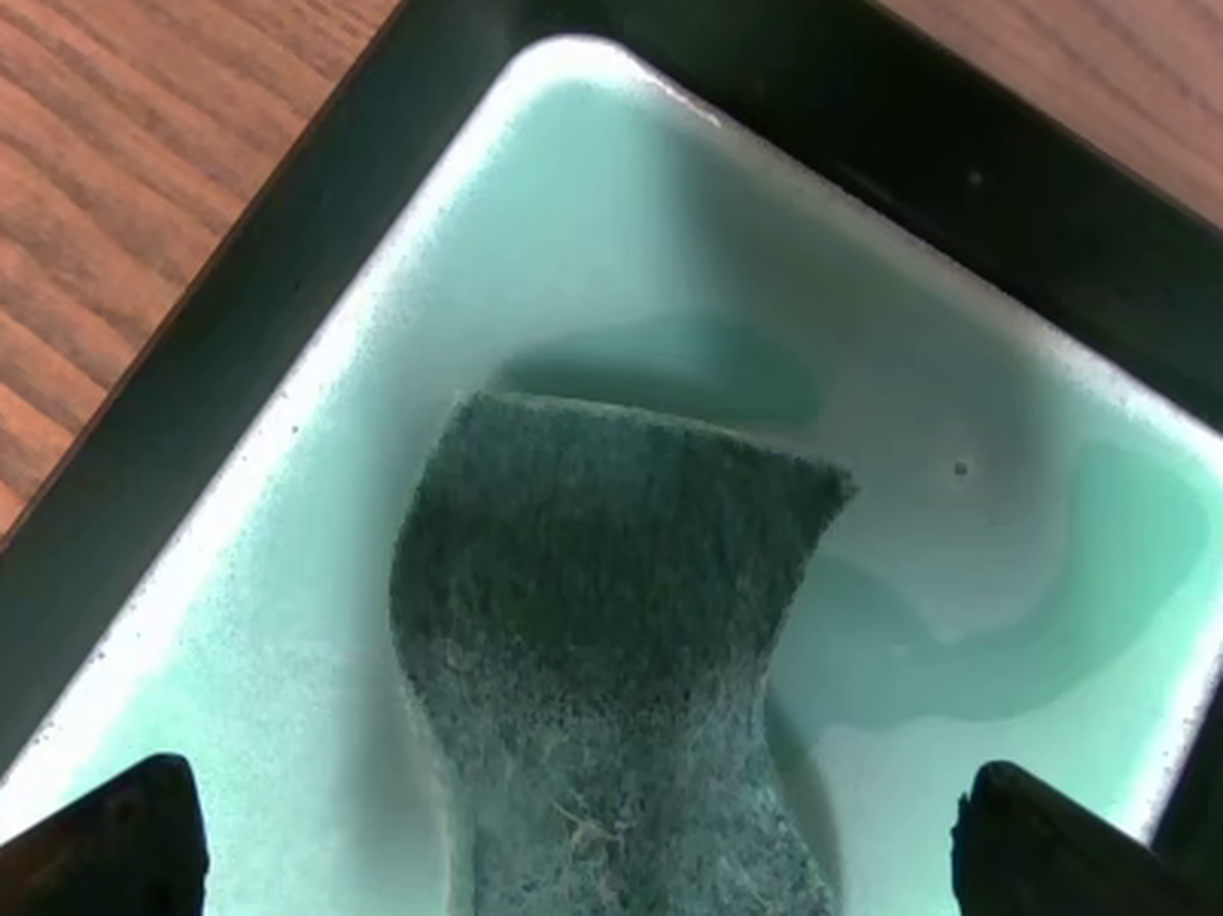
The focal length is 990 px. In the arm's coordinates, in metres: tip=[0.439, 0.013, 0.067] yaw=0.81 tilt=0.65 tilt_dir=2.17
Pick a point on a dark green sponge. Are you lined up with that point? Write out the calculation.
Dark green sponge: at (622, 680)
Going straight down, the gripper lands at: (530, 762)
Error right in the picture ~ 0.012 m
Error up in the picture ~ 0.012 m
Picture right, in the arm's axes = (cos(yaw), sin(yaw)) = (cos(0.81), sin(0.81)) = (0.689, 0.724)
Picture up, in the arm's axes = (-sin(yaw), cos(yaw)) = (-0.724, 0.689)
Move = error right * picture right + error up * picture up = 0.012 * (0.689, 0.724) + 0.012 * (-0.724, 0.689) = (0.000, 0.017) m
New position = tip + move = (0.439, 0.013) + (0.000, 0.017) = (0.439, 0.030) m
Distance to move = sqrt(0.000**2 + 0.017**2) = 0.017 m
Lined up (within 0.02 m)? 0.017 < 0.02, so yes
